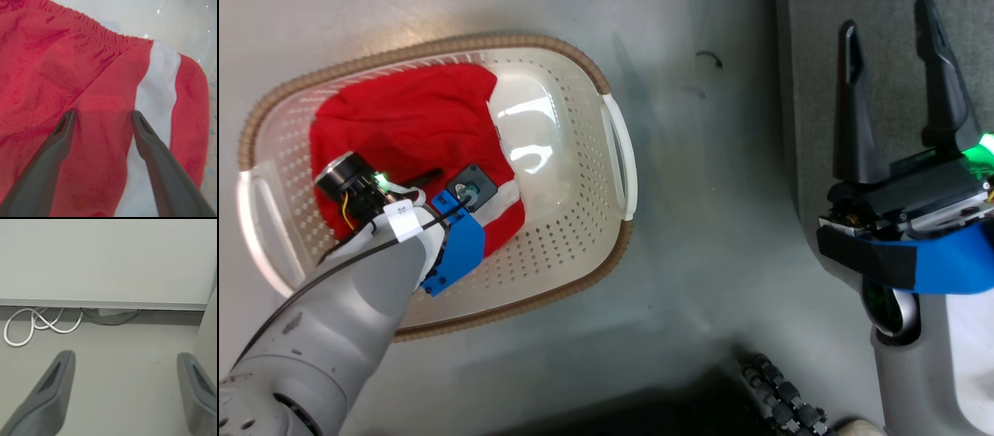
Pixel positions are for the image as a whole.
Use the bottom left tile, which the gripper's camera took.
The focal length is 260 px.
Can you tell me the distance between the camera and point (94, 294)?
2.093ft

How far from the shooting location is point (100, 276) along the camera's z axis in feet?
1.99

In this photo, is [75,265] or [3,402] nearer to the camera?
[3,402]

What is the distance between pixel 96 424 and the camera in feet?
1.52

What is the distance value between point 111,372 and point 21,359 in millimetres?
212

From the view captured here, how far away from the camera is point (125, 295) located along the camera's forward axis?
632mm

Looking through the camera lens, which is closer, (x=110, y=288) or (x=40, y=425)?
(x=40, y=425)

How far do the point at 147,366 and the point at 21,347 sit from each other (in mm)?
307

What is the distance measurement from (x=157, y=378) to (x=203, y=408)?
1.594 ft

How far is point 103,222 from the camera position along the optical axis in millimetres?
536

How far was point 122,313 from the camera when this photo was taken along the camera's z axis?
0.72 m

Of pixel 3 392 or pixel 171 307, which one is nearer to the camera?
pixel 3 392

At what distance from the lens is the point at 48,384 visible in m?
0.09

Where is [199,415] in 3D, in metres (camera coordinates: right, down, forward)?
(0.028, 0.027, 0.075)

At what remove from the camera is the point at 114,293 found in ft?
2.07

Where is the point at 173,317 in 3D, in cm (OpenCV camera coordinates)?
(18.1, -2.7, 71.7)

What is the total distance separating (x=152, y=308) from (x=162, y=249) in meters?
0.15
